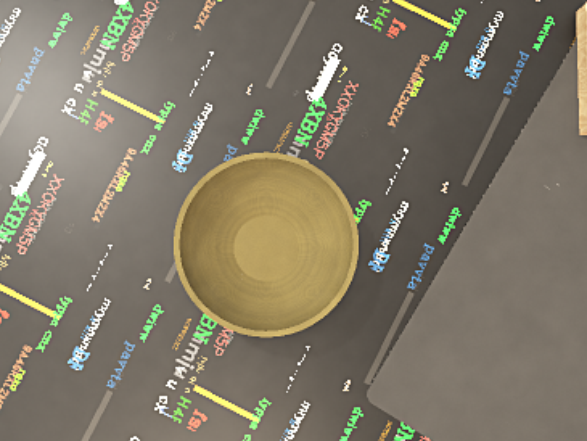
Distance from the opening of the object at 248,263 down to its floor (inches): 1.4 inches
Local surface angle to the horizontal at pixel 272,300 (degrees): 36°
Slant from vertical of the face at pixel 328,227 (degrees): 47°
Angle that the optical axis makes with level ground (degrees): 81°
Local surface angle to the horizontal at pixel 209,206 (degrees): 46°
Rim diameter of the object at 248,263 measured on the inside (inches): 4.7 inches
